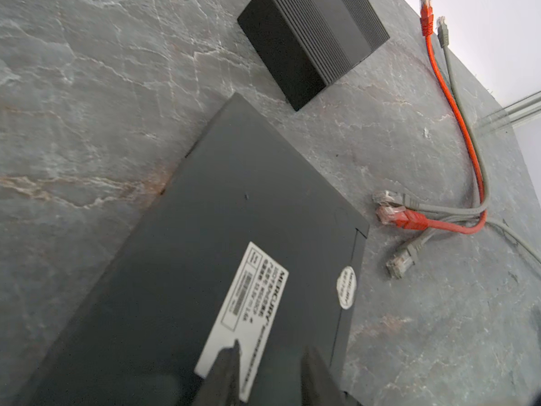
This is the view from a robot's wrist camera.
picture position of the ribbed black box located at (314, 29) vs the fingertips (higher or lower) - higher
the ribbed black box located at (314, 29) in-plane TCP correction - 1.4 inches to the right, 3.4 inches up
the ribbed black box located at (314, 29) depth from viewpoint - 7.7 inches
